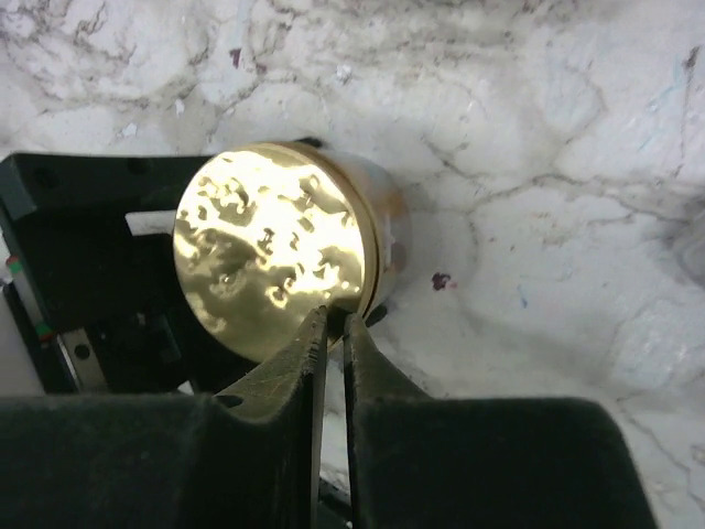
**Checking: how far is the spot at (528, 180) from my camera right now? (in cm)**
17.7 cm

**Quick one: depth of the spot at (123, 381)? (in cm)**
17.1 cm

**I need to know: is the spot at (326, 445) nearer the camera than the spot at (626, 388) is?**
no

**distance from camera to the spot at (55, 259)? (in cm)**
15.1 cm

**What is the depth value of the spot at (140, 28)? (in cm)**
24.0 cm

